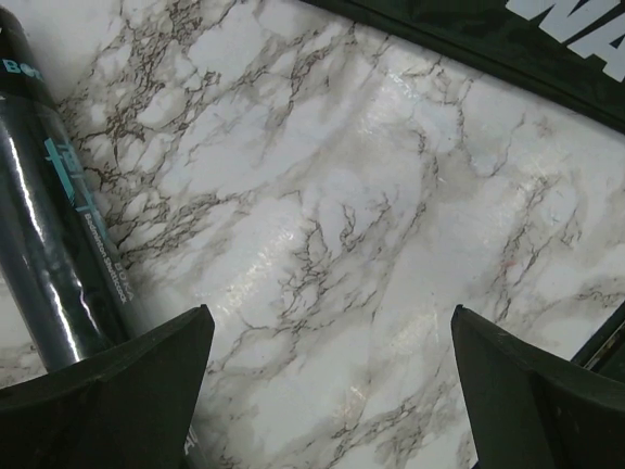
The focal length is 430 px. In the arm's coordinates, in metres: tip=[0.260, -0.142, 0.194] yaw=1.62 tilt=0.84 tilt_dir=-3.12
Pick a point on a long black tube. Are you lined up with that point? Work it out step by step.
Long black tube: pixel (65, 276)
Spot straight below the gripper: (336, 282)
Error right in the picture: about -0.170 m
Error up in the picture: about 0.009 m
Picture right, in the arm's axes = (cos(yaw), sin(yaw)) = (cos(1.62), sin(1.62)) = (-0.049, 0.999)
Picture up, in the arm's axes = (-sin(yaw), cos(yaw)) = (-0.999, -0.049)
Move = error right * picture right + error up * picture up = -0.170 * (-0.049, 0.999) + 0.009 * (-0.999, -0.049) = (-0.001, -0.170) m
Goal = tip + move = (0.260, -0.142) + (-0.001, -0.170) = (0.259, -0.312) m
Distance to move = sqrt((-0.001)^2 + (-0.170)^2) = 0.170 m
Lined up (within 0.02 m)? 0.170 >= 0.02, so no
